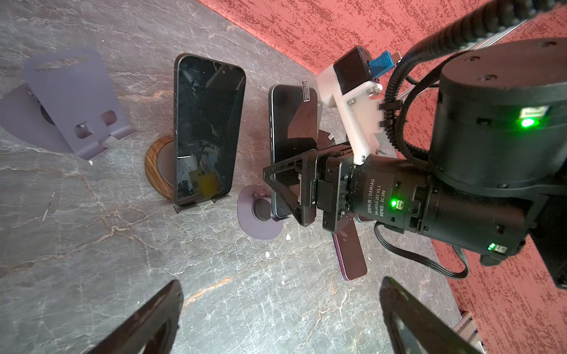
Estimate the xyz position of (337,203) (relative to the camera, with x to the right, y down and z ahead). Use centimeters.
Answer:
(4.8, 2.2, 16.8)

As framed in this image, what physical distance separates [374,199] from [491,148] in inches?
3.19

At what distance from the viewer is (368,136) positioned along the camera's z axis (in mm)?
182

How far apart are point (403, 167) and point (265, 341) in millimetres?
245

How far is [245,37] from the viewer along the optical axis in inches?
18.93

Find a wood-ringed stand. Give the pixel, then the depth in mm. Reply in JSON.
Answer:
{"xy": [155, 167], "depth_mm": 240}

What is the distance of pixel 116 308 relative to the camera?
0.599ft

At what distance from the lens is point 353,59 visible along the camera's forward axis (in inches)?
6.51

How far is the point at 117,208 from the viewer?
21.1cm

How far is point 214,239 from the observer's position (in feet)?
0.843

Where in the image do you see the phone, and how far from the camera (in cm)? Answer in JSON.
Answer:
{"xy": [294, 122], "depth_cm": 23.6}

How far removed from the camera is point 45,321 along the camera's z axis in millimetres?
157

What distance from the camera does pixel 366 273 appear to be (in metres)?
0.407

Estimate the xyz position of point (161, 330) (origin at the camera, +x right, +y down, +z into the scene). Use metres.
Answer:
(-0.049, 0.059, 0.081)

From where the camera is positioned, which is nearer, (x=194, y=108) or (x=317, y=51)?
(x=194, y=108)

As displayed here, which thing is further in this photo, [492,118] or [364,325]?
[364,325]

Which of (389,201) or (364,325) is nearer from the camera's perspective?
(389,201)

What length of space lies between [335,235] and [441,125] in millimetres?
305

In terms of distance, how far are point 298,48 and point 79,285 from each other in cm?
64.6
